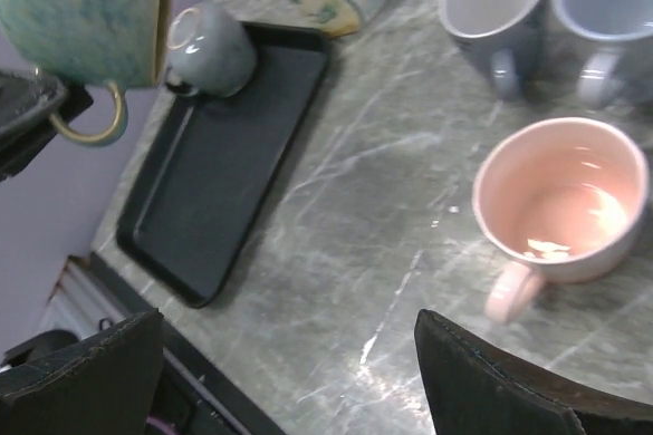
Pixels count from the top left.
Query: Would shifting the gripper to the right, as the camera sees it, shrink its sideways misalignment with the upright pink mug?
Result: Yes.
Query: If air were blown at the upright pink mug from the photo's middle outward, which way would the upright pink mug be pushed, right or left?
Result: Right.
